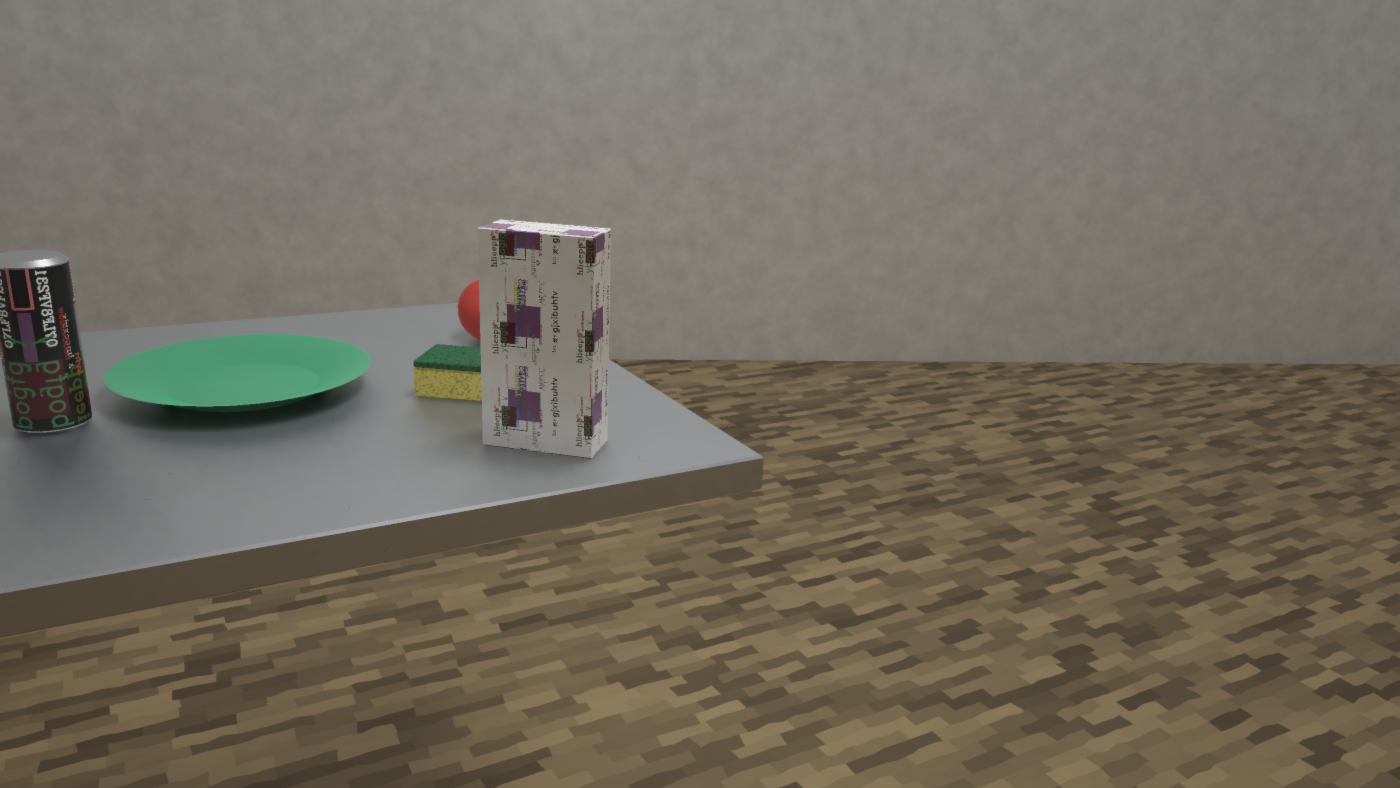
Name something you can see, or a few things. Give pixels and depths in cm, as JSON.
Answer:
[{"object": "can", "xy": [41, 344], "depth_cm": 76.4}]

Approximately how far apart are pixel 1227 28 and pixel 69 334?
3.69 metres

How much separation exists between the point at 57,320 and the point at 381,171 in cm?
263.5

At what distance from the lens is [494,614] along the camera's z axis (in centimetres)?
194.4

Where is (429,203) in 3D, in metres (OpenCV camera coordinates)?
(-0.868, -0.611, 3.316)

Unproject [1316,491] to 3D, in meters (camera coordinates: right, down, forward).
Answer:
(1.614, 0.255, 2.707)

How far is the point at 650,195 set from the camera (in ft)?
11.15

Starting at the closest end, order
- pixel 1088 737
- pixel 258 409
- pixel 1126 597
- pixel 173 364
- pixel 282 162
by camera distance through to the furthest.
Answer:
pixel 258 409 < pixel 173 364 < pixel 1088 737 < pixel 1126 597 < pixel 282 162

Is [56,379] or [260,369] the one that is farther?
[260,369]

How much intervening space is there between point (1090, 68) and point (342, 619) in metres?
2.91

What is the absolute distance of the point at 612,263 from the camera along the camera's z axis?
3453mm

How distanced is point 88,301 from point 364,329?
8.834 feet

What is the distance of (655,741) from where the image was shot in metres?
1.61

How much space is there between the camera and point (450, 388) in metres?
0.90

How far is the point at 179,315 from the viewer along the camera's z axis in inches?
131.04

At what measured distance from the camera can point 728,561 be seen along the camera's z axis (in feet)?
7.18

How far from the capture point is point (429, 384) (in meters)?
0.90

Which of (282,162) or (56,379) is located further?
(282,162)
